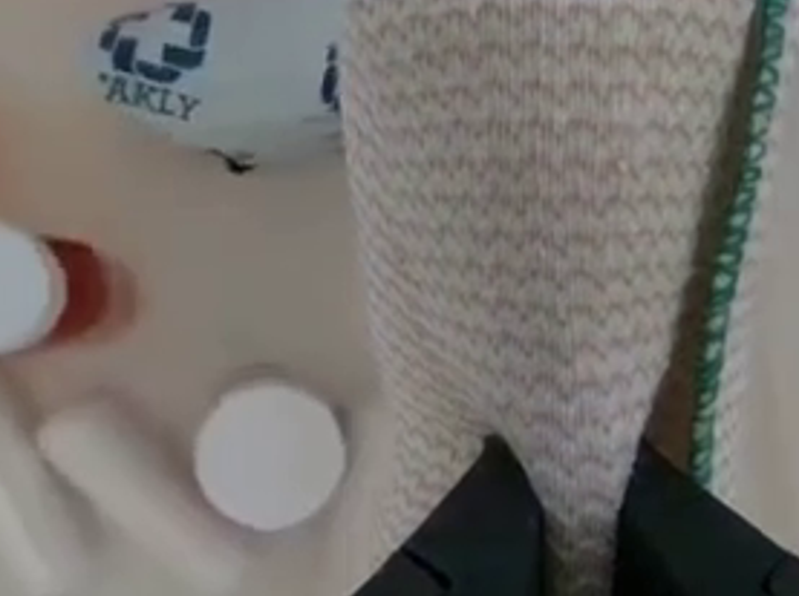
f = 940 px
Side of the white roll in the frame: left.
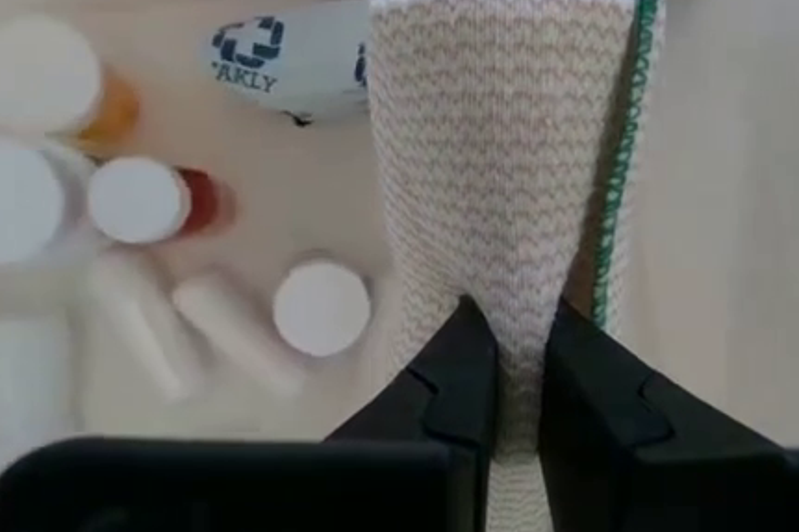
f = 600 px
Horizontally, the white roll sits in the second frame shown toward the left.
